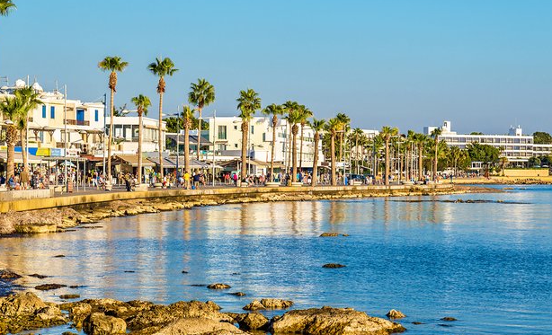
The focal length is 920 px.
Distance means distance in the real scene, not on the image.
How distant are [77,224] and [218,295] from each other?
92.0 feet

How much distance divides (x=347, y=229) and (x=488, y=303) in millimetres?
33341

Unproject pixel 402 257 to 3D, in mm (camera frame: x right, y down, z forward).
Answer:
(5955, 4239, 43204)

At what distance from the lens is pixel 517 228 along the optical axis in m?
67.3

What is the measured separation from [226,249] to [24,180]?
23236 millimetres

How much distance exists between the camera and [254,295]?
28224 millimetres

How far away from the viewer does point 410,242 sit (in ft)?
174

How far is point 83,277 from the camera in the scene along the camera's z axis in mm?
31167

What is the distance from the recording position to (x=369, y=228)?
62706 mm

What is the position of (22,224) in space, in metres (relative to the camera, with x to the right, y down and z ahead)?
(-12.96, 2.90, 46.89)

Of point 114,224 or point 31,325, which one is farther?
point 114,224

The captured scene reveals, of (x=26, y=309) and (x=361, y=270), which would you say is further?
(x=361, y=270)

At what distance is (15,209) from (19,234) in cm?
500

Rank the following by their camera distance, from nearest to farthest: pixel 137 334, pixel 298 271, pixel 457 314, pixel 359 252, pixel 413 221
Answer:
pixel 137 334
pixel 457 314
pixel 298 271
pixel 359 252
pixel 413 221

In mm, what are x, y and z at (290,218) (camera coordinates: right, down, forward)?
(1153, 3983, 71228)

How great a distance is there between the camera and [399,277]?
113 ft

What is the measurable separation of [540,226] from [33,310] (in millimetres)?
54068

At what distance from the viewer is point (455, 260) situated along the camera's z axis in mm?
42709

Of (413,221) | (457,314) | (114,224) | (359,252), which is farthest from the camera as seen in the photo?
(413,221)

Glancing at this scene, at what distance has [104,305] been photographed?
2370 cm

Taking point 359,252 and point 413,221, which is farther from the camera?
point 413,221

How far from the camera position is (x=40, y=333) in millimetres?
20732

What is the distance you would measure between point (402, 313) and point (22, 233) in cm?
2657
